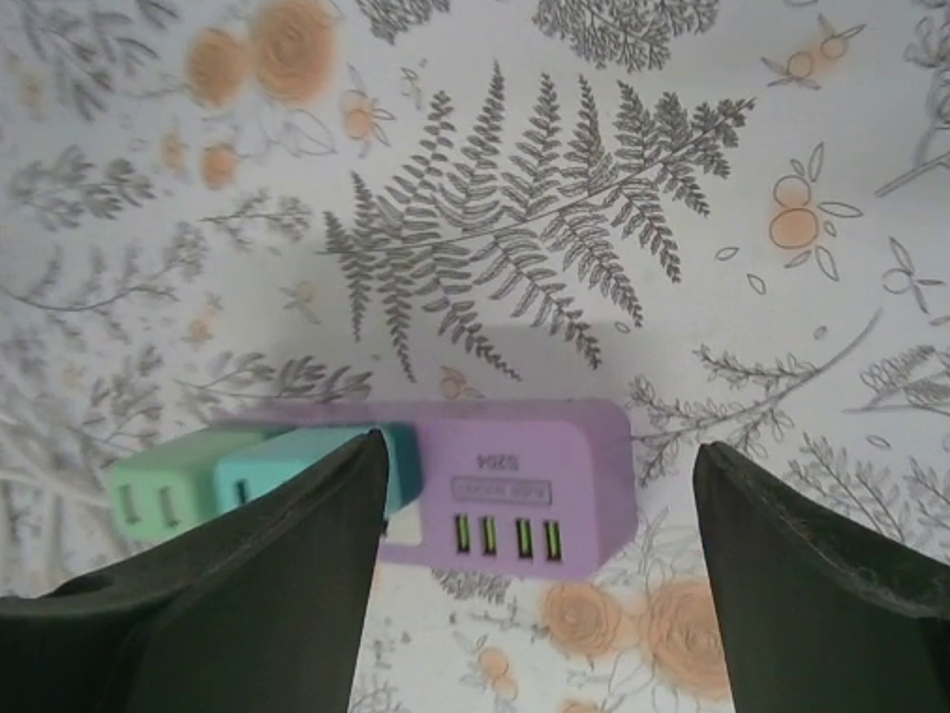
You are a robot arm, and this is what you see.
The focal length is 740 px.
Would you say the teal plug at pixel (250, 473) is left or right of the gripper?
Left, judging by the image.
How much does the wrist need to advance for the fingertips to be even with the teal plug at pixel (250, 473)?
About 24 mm along the axis.
